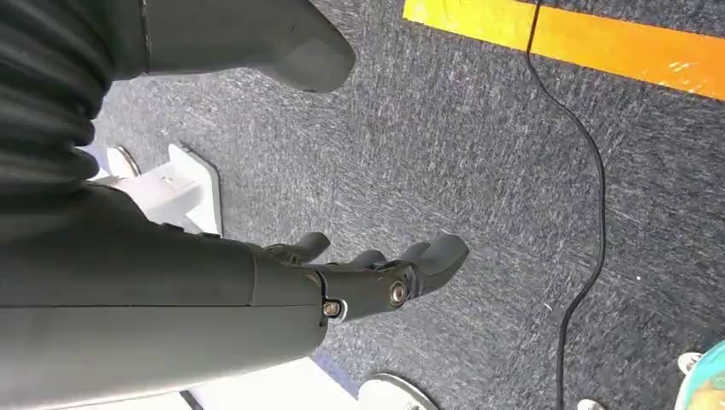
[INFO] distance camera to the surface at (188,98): 42.7 inches
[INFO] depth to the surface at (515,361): 28.1 inches
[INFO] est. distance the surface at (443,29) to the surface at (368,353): 32.0 inches
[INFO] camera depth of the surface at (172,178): 48.3 inches
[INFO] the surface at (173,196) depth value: 45.6 inches
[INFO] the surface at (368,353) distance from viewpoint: 39.6 inches
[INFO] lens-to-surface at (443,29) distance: 21.9 inches
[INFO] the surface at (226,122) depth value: 39.7 inches
